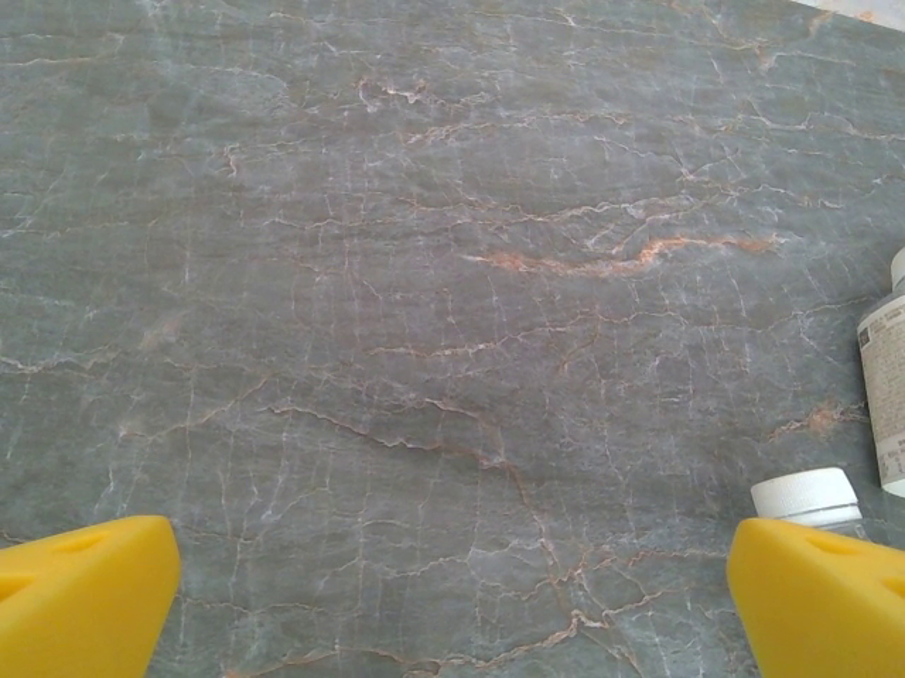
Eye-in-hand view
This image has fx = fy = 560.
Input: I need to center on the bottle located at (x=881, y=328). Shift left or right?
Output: Right, as far as I can tell.
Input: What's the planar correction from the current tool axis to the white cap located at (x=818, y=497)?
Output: Move the gripper 0.127 m right and 0.061 m down.
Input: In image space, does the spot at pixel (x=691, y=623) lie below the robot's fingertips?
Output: Yes.
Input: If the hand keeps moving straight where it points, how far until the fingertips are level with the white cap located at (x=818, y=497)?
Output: About 0.081 m, forward only.
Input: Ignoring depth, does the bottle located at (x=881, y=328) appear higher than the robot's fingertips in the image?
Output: Yes.
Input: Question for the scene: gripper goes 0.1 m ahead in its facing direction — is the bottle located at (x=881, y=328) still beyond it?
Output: Yes
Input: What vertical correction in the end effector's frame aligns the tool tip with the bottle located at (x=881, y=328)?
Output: The TCP, moving up or down in the gripper's frame to center on the bottle located at (x=881, y=328), needs to go 0.034 m down.
